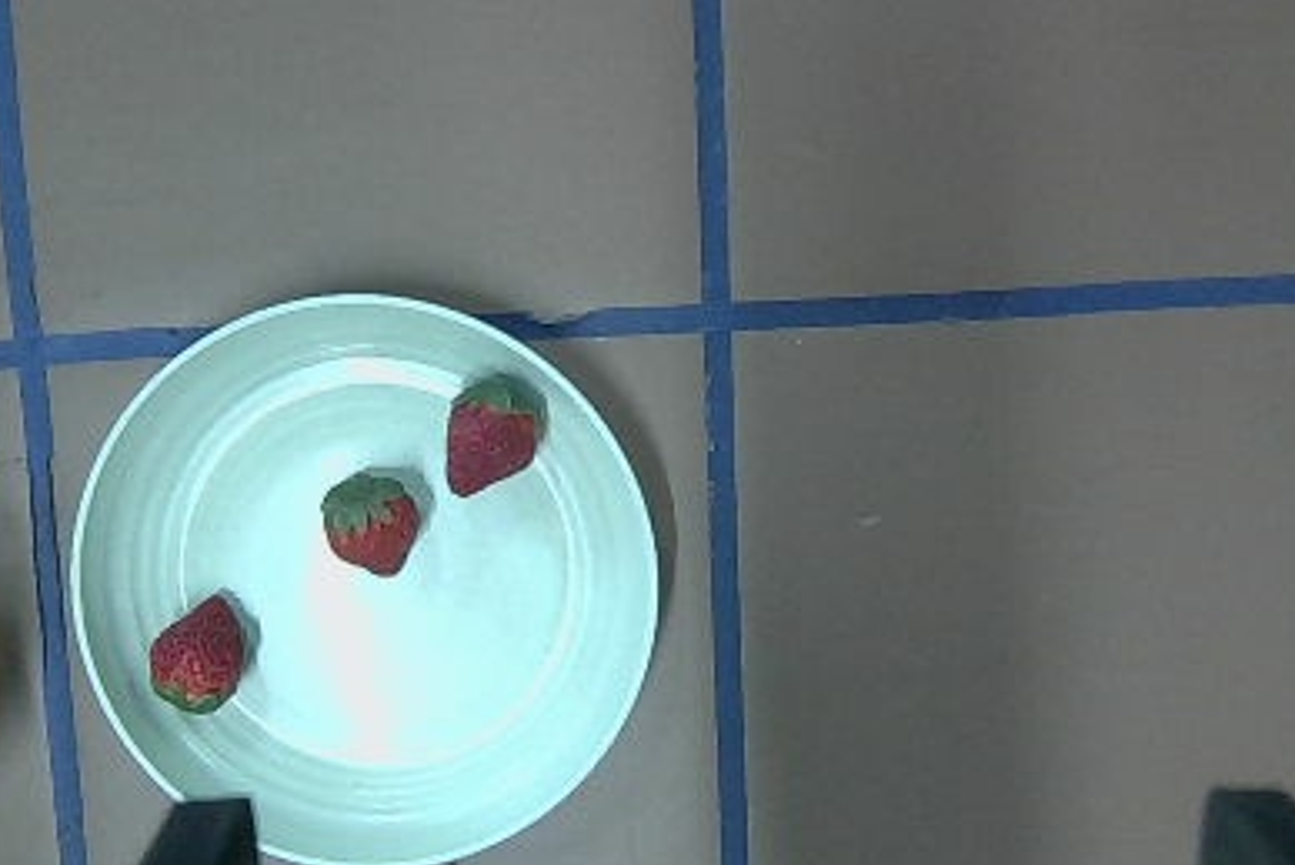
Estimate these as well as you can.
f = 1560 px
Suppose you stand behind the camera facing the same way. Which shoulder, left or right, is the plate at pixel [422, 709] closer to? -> left
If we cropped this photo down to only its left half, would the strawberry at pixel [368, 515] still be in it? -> yes
